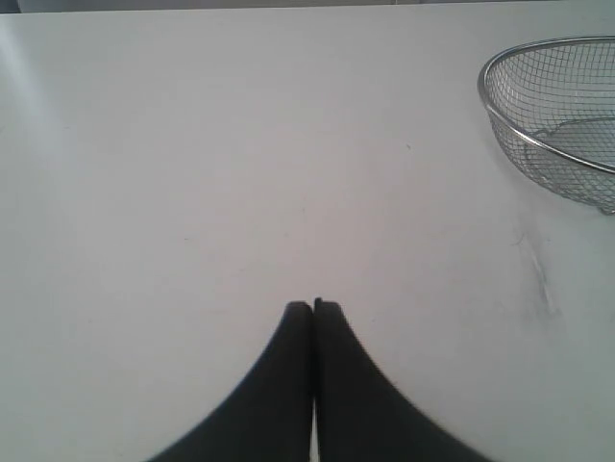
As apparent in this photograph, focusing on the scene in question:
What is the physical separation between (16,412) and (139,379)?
0.186 ft

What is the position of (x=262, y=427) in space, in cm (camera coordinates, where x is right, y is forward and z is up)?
(-0.6, 6.7, -3.1)

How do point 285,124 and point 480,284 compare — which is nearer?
point 480,284

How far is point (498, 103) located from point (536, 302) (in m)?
0.210

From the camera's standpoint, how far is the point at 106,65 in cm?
52.7

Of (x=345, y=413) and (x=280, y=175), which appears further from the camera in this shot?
(x=280, y=175)

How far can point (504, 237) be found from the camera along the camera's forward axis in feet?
1.052

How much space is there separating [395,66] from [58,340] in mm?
422

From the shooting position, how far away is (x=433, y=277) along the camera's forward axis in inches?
11.53

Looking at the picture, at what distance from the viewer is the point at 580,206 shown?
0.346m

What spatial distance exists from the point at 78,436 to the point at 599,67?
0.489 meters

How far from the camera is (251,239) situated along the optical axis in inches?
12.52

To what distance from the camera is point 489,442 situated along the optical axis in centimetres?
21.8

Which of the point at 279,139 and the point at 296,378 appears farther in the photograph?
the point at 279,139

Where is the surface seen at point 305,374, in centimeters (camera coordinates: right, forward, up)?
(0.0, 8.5, -3.0)

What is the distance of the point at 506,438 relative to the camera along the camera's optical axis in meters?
0.219

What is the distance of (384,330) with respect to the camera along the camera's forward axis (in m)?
0.263

